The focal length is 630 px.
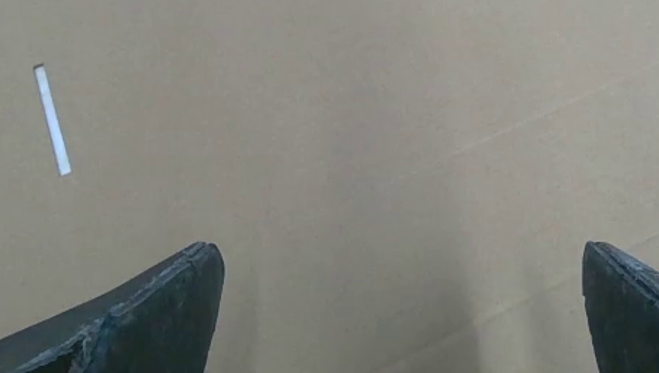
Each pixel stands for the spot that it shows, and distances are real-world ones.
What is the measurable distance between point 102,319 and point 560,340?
14.6 centimetres

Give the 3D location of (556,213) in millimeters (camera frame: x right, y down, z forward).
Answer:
(80, 10, 214)

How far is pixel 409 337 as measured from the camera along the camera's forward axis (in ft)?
0.658

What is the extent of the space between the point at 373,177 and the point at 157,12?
13.1cm

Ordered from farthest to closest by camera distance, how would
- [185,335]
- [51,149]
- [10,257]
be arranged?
1. [51,149]
2. [10,257]
3. [185,335]

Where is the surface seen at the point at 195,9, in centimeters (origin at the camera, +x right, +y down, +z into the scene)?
(-5.8, -7.8, 28.5)

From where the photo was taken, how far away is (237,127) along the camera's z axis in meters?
0.251

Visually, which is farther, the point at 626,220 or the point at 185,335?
the point at 626,220

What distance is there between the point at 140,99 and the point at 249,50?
0.049 metres

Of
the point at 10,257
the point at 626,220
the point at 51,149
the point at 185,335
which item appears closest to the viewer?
the point at 185,335

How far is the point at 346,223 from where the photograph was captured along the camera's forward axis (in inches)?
8.79

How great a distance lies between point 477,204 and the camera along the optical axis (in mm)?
220

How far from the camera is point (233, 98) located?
25.8cm

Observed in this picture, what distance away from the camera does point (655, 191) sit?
0.212 meters

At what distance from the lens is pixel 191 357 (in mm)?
131

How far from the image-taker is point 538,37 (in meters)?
0.253

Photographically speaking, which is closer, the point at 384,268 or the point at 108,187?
the point at 384,268

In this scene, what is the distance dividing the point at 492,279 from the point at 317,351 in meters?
0.062

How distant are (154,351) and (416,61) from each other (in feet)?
0.576

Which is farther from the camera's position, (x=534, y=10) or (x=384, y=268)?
(x=534, y=10)

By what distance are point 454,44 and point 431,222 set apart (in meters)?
0.082

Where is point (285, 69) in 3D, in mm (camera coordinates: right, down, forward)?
(-17, -48, 261)

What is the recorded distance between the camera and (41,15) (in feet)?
0.970
